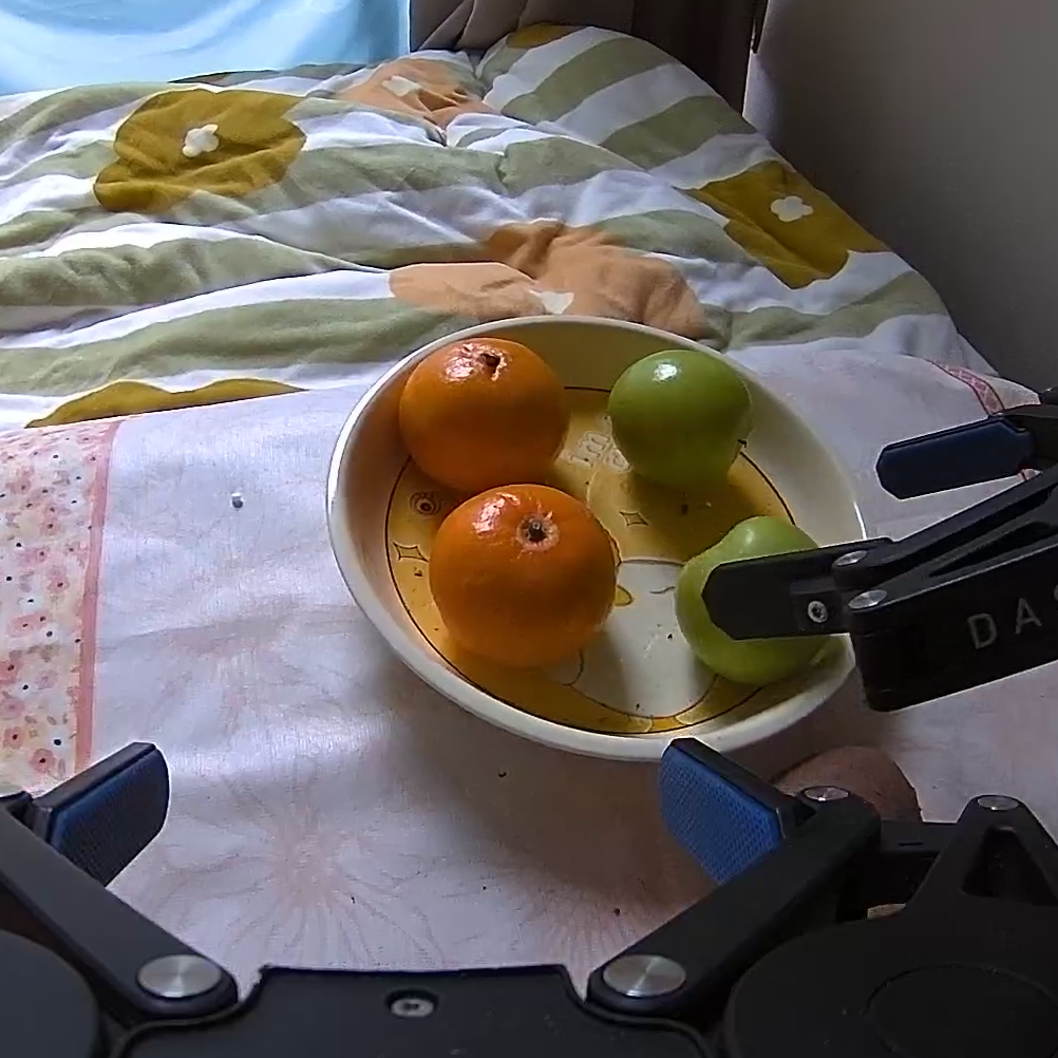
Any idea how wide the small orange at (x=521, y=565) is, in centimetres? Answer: 5.7 cm
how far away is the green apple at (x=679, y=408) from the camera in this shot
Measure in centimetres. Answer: 27.0 cm
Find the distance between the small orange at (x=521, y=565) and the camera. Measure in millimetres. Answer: 228 mm
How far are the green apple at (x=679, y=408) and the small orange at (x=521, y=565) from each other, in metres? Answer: 0.097 m
